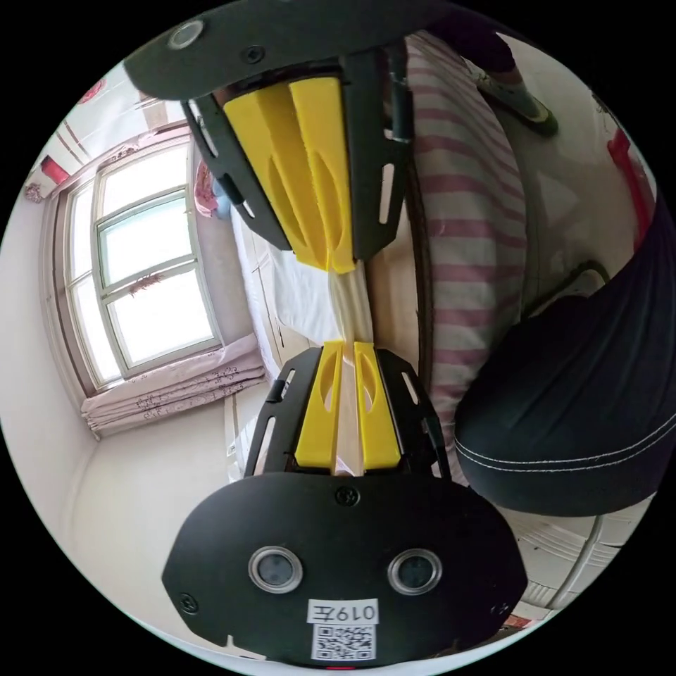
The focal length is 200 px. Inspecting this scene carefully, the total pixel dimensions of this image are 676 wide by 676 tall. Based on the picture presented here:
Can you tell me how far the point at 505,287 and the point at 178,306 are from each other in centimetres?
372.6

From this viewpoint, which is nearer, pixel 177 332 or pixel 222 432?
pixel 222 432

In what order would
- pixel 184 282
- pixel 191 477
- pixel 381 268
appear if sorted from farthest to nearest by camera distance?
pixel 184 282, pixel 191 477, pixel 381 268

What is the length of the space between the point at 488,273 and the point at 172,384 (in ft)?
11.538

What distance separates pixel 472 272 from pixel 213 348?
3505 millimetres

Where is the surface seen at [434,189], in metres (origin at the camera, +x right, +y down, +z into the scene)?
(0.080, -0.133, 0.129)

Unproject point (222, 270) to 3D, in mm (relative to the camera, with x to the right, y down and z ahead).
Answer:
(-1748, -1075, 2498)

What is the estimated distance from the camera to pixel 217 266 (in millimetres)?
2451

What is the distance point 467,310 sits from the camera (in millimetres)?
163

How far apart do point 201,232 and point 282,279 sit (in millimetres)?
3013

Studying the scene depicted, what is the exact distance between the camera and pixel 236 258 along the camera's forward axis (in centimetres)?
252.9

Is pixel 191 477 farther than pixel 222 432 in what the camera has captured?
No

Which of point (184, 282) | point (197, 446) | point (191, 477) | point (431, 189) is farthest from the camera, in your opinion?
point (184, 282)

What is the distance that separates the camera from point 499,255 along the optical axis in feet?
0.448

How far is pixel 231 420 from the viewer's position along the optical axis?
220.9 cm

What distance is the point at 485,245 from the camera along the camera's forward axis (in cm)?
13.4

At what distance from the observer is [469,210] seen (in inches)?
4.92

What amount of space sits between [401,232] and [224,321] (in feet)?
10.227

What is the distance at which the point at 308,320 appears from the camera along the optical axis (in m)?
0.371

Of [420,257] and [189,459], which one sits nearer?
[420,257]

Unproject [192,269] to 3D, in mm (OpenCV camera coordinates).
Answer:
(-2363, -1186, 2505)

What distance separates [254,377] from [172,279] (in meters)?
2.118

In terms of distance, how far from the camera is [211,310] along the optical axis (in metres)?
2.575
